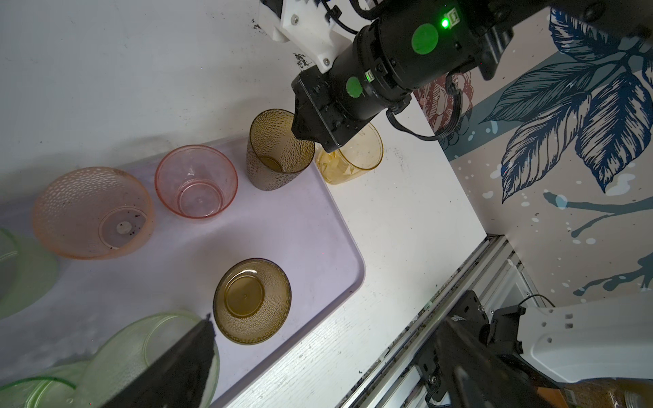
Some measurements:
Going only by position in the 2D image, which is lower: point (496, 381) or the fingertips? Point (496, 381)
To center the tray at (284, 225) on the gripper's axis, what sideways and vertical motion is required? Left: 2.2 inches / down: 3.8 inches
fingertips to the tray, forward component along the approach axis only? 8.9 inches
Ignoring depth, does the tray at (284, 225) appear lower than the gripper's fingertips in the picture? No
